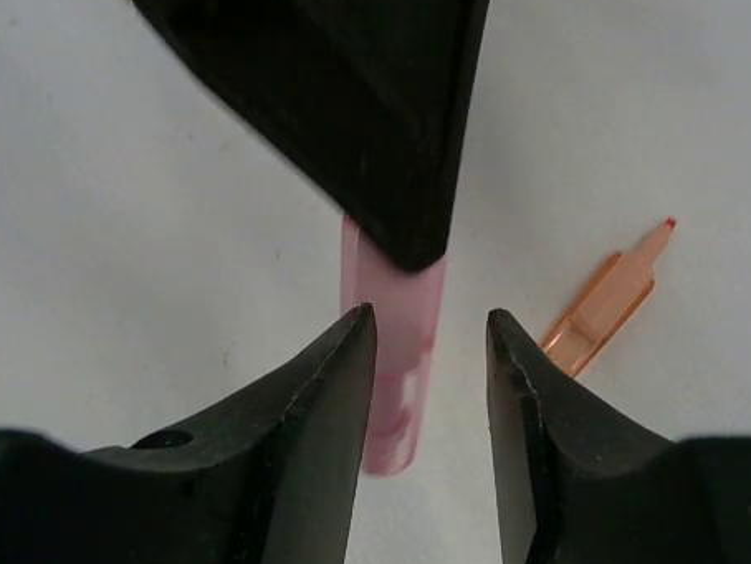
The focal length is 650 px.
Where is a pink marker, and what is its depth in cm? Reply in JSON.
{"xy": [407, 300], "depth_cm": 15.5}
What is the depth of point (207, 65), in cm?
11.1
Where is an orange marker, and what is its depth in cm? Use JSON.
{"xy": [616, 290], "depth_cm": 31.5}
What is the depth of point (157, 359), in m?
0.305
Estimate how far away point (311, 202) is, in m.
0.331
